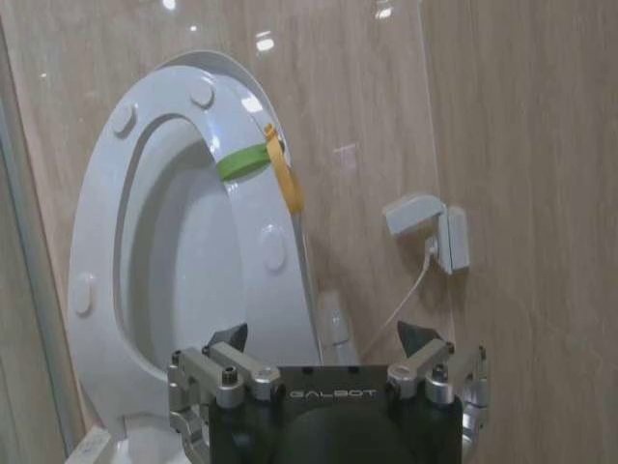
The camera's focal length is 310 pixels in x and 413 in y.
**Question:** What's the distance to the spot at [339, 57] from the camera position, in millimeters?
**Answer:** 692 mm.

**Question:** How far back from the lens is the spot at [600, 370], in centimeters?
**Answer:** 29.9 cm.

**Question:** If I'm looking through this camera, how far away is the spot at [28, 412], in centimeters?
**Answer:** 72.7 cm.

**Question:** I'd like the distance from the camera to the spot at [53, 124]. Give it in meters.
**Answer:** 0.724 m.

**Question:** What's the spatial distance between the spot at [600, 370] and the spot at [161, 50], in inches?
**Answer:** 33.5 in.

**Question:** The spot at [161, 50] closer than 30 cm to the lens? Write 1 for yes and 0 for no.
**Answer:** 0

